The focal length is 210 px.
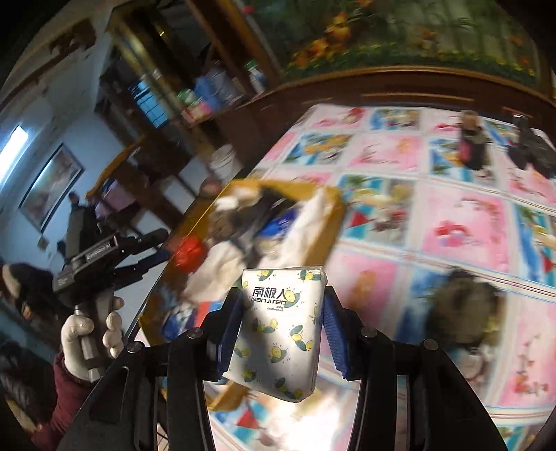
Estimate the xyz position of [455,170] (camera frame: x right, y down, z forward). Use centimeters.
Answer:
(27.9, -10.8, 24.7)

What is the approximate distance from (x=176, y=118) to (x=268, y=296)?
2.436 meters

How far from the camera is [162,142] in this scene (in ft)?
9.826

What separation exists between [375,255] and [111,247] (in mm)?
309

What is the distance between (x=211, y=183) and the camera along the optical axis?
2.263 metres

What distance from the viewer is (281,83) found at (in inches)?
47.01

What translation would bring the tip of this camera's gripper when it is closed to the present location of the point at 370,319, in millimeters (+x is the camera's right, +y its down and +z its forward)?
(91, 48, 70)

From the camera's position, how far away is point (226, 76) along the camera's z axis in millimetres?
1247

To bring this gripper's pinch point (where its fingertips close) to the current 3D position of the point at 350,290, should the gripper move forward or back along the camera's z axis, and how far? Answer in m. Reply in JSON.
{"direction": "forward", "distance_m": 0.100}

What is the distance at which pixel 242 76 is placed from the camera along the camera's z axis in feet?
4.020

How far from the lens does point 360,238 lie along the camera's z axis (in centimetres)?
26.4

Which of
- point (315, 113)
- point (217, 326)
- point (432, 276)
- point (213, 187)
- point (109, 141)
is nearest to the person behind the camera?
point (217, 326)

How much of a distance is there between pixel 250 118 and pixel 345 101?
675 millimetres

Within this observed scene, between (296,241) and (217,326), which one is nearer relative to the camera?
(217,326)

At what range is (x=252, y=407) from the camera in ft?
0.609

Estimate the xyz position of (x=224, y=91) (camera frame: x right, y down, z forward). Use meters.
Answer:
(-0.437, -1.128, 1.317)

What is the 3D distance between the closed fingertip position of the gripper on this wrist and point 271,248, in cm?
14.5

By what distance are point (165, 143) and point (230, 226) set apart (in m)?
3.674

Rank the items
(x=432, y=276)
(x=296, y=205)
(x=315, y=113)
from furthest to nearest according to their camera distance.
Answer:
(x=315, y=113) > (x=296, y=205) > (x=432, y=276)

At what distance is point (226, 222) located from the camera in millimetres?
335

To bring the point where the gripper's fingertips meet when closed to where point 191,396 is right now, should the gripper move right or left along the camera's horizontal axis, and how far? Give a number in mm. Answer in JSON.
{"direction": "left", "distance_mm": 28}

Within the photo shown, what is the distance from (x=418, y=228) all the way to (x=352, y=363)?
0.229 meters

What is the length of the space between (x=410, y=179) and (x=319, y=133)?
0.274m

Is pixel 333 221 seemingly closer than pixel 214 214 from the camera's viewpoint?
Yes

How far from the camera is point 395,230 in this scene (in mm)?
246

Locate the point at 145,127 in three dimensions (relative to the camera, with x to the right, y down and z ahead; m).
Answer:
(-2.304, -1.879, 2.735)

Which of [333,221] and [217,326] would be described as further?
[333,221]
